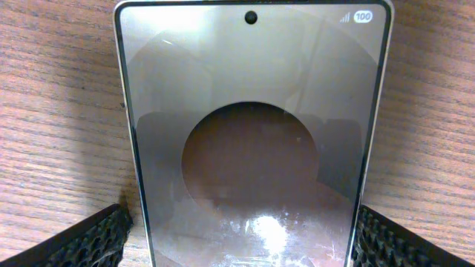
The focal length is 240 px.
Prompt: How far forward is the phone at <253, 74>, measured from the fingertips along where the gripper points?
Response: 0.7 cm

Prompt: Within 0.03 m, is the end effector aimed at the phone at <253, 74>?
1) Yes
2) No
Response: 2

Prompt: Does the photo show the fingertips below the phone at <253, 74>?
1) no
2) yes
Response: 2

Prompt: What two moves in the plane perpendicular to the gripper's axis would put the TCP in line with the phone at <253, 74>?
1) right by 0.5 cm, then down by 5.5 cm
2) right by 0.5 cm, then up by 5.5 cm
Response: 2

